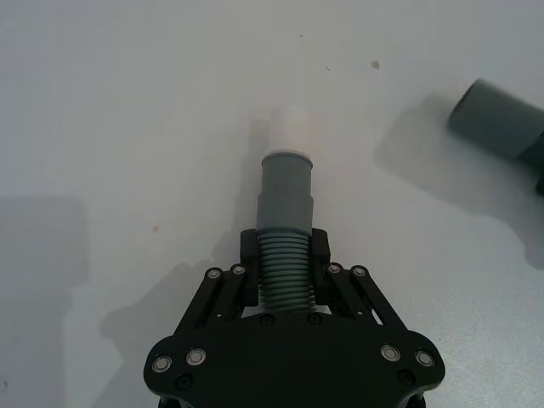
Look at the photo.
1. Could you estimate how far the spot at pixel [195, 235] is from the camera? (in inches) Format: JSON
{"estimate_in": 7.4}
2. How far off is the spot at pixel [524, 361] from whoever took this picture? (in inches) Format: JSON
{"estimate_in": 7.2}
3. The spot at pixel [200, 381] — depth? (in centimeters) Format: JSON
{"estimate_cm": 9.5}
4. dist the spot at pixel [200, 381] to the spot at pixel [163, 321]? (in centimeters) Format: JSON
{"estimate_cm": 8.5}
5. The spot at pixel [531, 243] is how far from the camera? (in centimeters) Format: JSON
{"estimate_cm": 20.8}
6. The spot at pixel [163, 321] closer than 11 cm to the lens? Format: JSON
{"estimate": false}
